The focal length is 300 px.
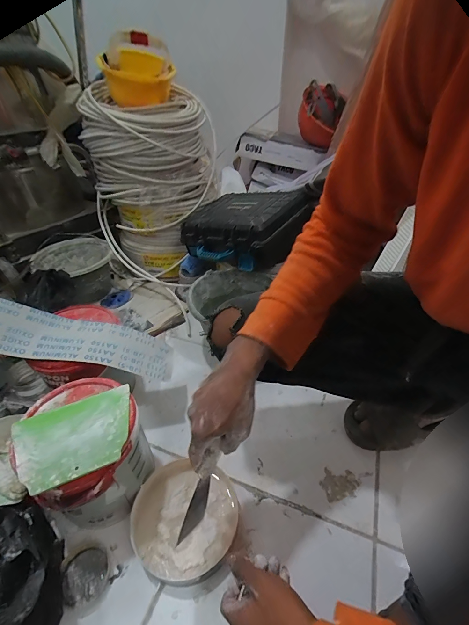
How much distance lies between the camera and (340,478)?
1.891 feet

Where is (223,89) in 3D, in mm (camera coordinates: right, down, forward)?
(-42, -812, 1092)

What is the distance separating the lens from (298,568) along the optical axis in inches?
20.22

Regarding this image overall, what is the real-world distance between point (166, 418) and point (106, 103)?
0.930 meters

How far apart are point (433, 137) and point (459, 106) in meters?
0.024

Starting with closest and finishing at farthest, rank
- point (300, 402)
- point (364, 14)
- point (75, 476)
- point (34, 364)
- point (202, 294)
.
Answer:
point (75, 476), point (34, 364), point (300, 402), point (202, 294), point (364, 14)

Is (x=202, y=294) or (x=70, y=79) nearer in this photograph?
(x=202, y=294)

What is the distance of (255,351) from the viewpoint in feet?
1.147

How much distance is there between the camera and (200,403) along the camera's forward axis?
373mm

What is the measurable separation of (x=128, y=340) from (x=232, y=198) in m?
0.583

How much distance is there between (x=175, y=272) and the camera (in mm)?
1062

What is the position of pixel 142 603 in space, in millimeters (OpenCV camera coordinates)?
(-137, 435, 448)

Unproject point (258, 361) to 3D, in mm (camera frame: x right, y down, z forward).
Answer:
(28, 57, 351)

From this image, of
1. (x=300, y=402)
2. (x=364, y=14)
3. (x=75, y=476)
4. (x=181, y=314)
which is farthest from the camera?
(x=364, y=14)

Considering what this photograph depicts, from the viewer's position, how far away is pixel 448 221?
24.2cm

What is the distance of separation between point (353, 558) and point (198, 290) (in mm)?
633

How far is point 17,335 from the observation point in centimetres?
56.6

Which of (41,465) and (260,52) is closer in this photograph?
(41,465)

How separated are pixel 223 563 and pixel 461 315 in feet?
1.653

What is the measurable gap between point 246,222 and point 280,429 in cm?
50.9

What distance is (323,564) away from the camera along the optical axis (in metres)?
0.509

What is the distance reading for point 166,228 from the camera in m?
0.983

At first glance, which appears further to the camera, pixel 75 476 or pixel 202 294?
pixel 202 294
